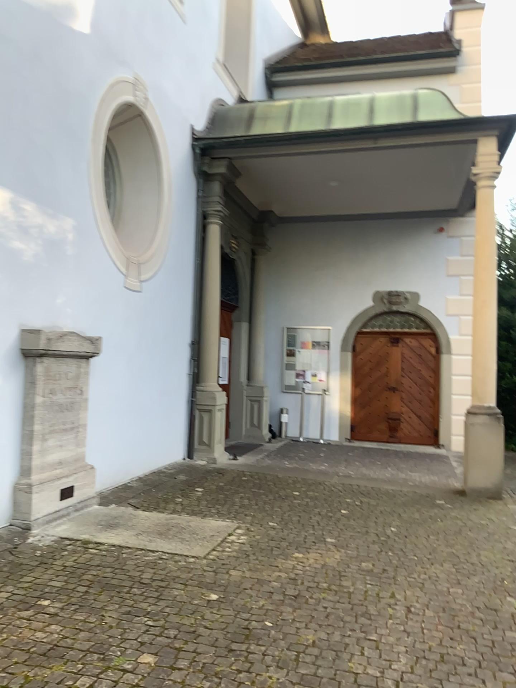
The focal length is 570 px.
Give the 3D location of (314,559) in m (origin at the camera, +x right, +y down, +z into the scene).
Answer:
(0.43, 1.65, 4.22)

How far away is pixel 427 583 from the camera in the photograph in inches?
148

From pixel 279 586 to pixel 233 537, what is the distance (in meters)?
1.05

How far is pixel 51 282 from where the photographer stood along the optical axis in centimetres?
497

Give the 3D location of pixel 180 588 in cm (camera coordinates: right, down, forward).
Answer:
(-47, 156, 352)

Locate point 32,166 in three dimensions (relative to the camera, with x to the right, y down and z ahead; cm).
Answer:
(-186, -140, 472)

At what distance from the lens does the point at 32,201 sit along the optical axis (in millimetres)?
4734

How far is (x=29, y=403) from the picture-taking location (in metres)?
4.82

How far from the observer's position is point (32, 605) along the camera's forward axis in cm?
318

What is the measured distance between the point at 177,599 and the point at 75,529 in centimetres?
157

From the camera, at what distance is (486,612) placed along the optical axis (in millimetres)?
3322

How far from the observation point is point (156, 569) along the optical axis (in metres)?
3.83

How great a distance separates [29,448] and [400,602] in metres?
3.16

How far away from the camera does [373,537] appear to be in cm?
484

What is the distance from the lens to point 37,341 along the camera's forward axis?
4.84 metres
